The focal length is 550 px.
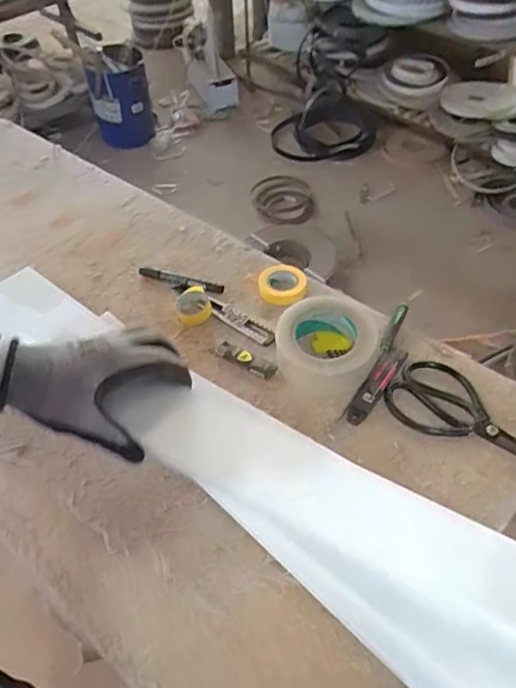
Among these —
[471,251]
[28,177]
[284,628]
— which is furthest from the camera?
[471,251]

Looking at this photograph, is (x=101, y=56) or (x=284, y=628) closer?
(x=284, y=628)

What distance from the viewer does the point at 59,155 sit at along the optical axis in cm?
104.9

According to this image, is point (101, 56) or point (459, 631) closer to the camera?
point (459, 631)

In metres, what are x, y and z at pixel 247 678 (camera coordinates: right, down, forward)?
(-0.009, 0.283, 0.457)

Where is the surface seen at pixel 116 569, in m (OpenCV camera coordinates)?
(-0.138, 0.219, 0.527)

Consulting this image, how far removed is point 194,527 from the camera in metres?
0.544

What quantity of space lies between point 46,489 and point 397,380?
1.366 feet

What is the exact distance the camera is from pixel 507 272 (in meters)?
2.082

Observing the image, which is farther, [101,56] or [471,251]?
[101,56]

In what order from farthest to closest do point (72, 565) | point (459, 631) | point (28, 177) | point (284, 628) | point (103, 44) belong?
1. point (103, 44)
2. point (28, 177)
3. point (72, 565)
4. point (284, 628)
5. point (459, 631)

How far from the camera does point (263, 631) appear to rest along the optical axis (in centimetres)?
48.1

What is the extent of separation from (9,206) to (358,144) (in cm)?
194.5

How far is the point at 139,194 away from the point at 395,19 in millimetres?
1979

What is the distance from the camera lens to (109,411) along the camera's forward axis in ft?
1.531

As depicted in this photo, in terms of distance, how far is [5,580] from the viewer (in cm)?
145.7

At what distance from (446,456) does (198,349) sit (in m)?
0.323

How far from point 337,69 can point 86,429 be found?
8.626 ft

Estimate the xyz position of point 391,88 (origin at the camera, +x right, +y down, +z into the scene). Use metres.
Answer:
(0.609, -1.167, 2.574)

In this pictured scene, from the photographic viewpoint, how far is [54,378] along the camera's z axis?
17.33 inches

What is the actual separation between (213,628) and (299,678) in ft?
0.278

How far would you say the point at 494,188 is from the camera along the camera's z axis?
2.314 meters

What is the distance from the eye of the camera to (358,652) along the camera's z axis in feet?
1.542
